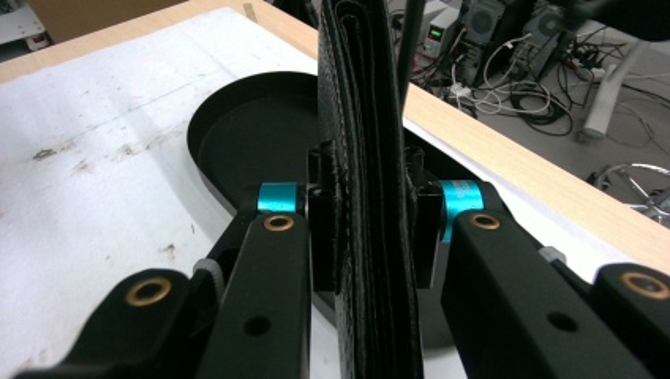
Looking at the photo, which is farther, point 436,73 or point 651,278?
point 436,73

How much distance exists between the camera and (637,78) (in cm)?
153.7

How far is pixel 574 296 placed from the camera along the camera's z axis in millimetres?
56

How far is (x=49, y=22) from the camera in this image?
1.297 metres

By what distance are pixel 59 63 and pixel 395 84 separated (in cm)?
51.1

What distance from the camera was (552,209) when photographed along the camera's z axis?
0.987 ft

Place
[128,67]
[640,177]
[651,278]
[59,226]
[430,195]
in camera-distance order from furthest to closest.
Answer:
[640,177] > [128,67] > [59,226] > [430,195] > [651,278]

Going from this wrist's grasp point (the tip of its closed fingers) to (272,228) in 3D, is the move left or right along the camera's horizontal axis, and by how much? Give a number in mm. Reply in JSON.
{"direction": "left", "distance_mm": 23}

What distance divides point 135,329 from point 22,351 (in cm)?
23.9

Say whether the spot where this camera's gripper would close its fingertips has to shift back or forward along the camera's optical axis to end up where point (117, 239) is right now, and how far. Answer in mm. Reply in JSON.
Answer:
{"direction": "forward", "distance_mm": 146}

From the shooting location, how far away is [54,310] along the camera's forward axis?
8.87 inches

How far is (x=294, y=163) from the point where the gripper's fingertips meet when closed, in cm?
19.9

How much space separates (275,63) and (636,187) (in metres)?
1.283

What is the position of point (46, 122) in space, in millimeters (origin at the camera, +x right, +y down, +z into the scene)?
(-286, -66, 339)

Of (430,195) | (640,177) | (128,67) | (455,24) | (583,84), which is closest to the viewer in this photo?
(430,195)

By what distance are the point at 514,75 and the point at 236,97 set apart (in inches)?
59.23

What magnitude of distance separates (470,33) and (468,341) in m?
1.532

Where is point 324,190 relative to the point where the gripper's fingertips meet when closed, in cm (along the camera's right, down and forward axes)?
(-1.1, -0.6, -2.0)

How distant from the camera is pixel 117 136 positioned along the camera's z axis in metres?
0.327

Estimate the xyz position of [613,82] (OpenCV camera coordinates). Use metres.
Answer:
(1.150, -0.437, 1.402)

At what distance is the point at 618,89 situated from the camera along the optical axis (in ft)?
4.543

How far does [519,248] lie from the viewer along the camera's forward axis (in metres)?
0.068

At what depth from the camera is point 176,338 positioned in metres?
0.054

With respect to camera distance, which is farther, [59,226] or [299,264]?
[59,226]

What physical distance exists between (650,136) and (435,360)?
1.615m

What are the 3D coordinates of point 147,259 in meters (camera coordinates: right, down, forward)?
(-0.136, 0.052, 0.249)

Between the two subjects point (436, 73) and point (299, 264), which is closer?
point (299, 264)
